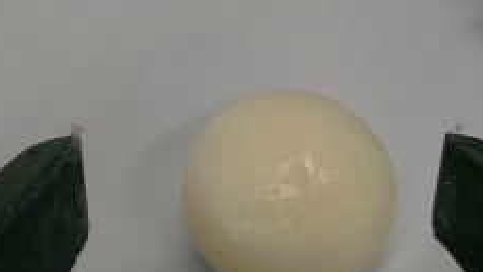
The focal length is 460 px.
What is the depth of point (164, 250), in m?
0.156
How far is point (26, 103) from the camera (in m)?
0.187
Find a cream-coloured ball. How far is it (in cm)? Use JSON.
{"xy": [289, 180], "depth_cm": 13.2}
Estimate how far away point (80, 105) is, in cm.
18.8
